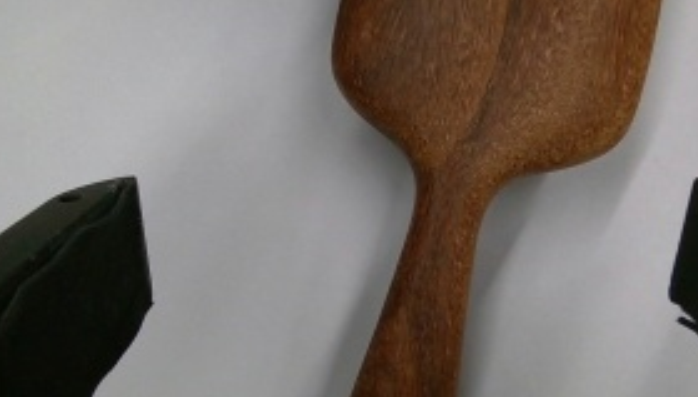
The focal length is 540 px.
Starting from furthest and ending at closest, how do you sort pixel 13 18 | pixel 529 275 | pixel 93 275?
pixel 13 18
pixel 529 275
pixel 93 275

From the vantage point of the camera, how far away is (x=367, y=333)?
15.5cm

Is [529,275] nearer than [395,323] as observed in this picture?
No

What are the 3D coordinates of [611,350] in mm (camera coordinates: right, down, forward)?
(74, 43, 148)

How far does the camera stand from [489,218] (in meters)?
0.16

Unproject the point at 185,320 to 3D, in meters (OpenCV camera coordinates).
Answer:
(-0.047, 0.035, 0.159)

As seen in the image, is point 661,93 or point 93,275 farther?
point 661,93

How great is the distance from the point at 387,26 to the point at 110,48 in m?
0.10

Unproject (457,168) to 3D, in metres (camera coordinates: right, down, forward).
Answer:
(0.027, -0.007, 0.132)

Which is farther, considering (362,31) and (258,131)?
(258,131)

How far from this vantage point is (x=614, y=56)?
13.3cm

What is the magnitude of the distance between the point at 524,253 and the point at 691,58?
0.286ft

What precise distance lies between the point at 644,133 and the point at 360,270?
9.9cm

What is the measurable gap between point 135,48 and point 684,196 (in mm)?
182

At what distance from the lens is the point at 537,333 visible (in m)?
0.15

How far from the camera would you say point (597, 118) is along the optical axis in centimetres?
13.3

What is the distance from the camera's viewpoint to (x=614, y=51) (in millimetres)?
133

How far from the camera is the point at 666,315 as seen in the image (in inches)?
5.89

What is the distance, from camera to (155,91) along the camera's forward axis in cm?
18.1

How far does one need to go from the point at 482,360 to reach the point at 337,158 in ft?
0.24

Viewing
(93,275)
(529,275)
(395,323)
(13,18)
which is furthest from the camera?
(13,18)

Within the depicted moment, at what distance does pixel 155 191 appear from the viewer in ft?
0.56
